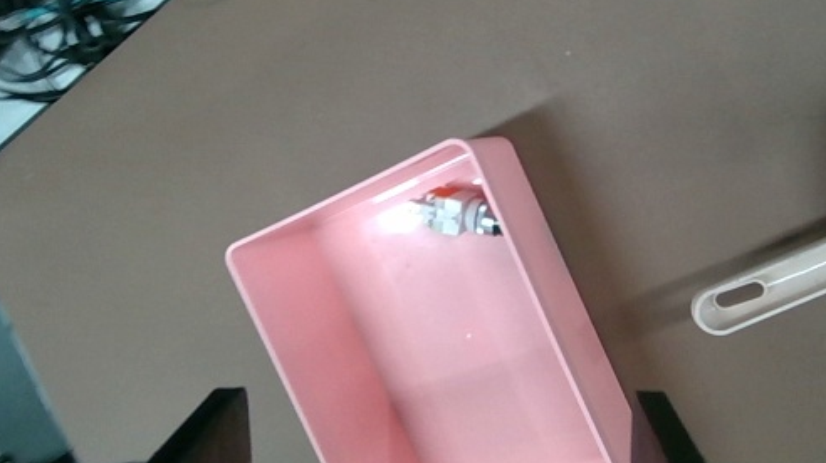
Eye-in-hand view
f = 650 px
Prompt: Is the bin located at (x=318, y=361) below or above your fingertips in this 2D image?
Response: Above

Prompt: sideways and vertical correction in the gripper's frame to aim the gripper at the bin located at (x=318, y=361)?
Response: Left: 13.2 cm; down: 12.6 cm

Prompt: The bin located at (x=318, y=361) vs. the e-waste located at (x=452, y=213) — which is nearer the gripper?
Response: The e-waste

